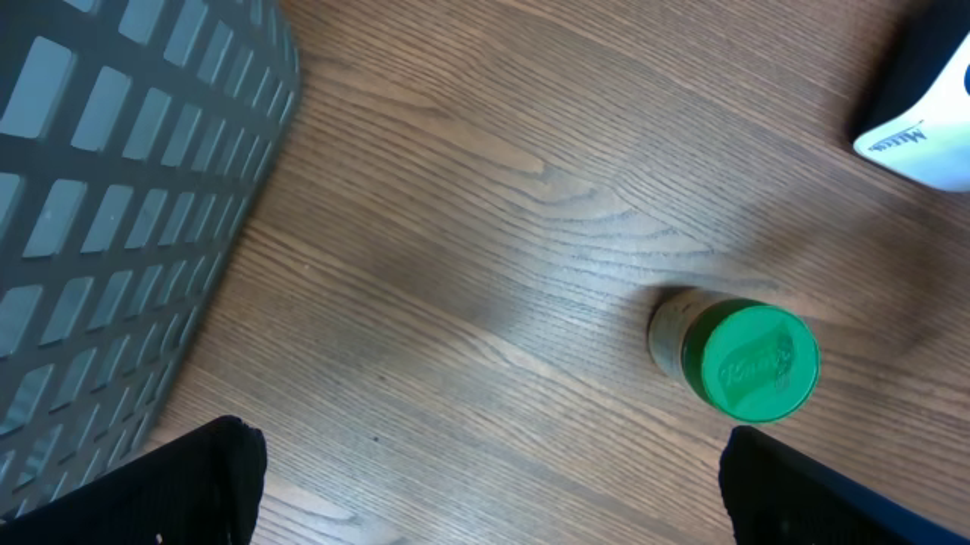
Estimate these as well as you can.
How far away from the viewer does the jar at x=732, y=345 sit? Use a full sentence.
In camera coordinates, the jar at x=732, y=345 has a depth of 0.262 m.
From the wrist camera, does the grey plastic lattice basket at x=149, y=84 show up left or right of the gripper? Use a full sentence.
For alignment with the grey plastic lattice basket at x=149, y=84, the direction of travel is left.
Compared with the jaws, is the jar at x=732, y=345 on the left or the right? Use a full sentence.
Relative to the end effector, the jar at x=732, y=345 falls on the right.
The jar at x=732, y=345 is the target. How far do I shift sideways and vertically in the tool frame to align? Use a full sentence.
The sideways and vertical offset from the gripper's axis to the jar at x=732, y=345 is 0.132 m right and 0.078 m down.
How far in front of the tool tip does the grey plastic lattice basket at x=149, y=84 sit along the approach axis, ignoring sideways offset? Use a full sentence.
The forward offset of the grey plastic lattice basket at x=149, y=84 from the gripper's fingertips along the tool axis is 0.106 m.
